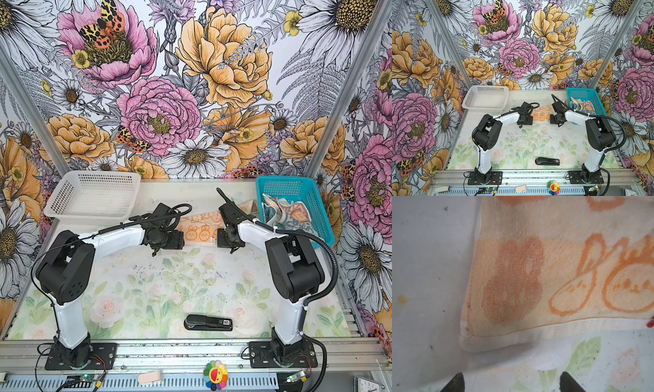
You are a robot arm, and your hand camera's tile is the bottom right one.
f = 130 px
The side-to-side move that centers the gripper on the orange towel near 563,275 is 0.040 meters to the right.
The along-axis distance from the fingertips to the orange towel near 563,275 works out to 0.039 meters.
